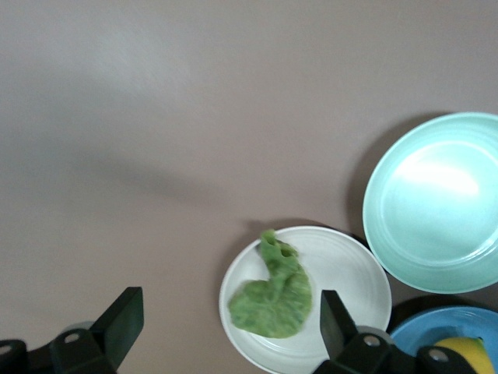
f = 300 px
> how should the end effector move to reach the blue plate @ (424, 334), relative to itself
Use a full sentence.
Using the gripper's own axes, the move from the fingertips to the blue plate @ (424, 334) is 0.219 meters right, 0.129 meters down and 0.187 meters forward.
> Measure how far the lettuce @ (271, 300) is from the gripper's fingertips. Tell me briefly.
Distance from the fingertips to the lettuce @ (271, 300): 0.206 meters.
